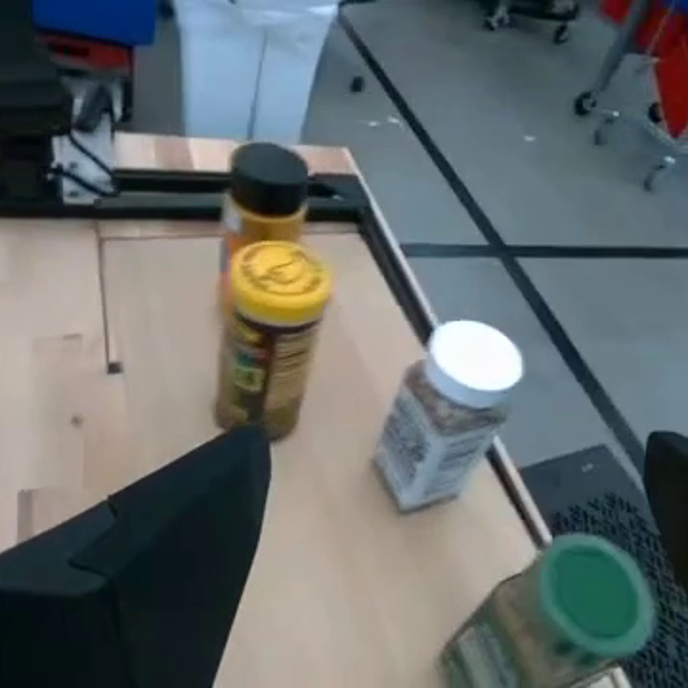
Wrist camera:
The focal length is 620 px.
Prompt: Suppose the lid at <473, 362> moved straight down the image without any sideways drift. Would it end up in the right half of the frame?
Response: Yes.

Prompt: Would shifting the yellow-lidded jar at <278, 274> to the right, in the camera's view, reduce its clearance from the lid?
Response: Yes.

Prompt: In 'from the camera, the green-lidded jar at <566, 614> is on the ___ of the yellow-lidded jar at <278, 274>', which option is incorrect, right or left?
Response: Left.

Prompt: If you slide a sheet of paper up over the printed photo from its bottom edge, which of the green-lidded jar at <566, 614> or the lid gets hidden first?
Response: The green-lidded jar.

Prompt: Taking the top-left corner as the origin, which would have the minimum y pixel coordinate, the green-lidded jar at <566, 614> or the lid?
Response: The lid.

